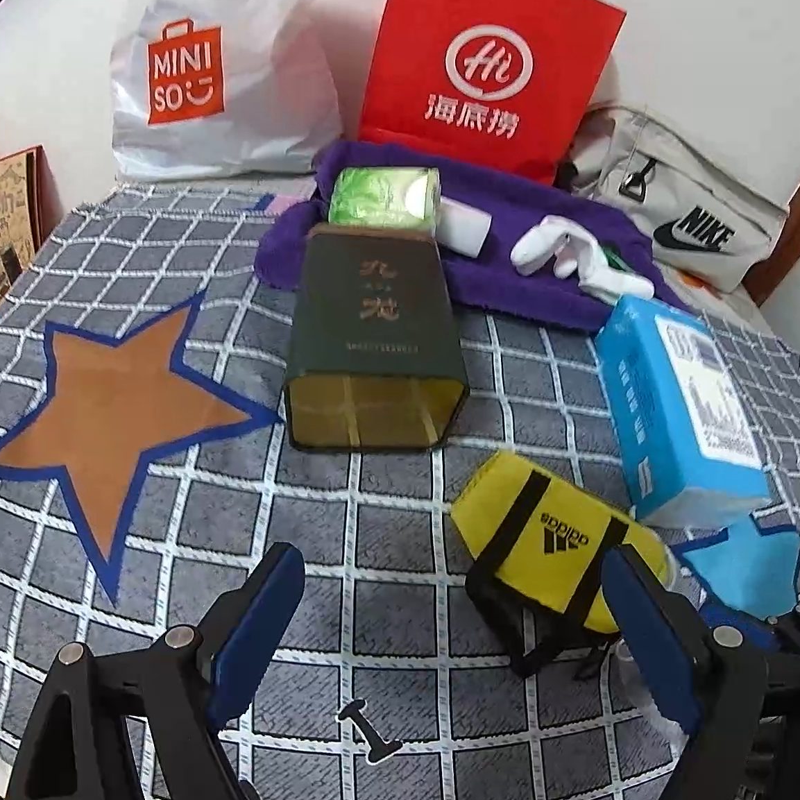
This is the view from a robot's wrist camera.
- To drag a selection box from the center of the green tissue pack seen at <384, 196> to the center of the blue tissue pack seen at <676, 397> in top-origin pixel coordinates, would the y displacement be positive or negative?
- Positive.
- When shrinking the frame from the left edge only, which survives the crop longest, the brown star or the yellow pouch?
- The yellow pouch.
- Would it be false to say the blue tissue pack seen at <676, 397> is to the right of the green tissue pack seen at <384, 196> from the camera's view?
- No.
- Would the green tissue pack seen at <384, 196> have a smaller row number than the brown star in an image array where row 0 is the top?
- Yes.
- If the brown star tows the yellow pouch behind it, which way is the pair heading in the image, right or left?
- Left.
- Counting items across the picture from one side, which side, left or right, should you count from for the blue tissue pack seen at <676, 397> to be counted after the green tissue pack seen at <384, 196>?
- Left.
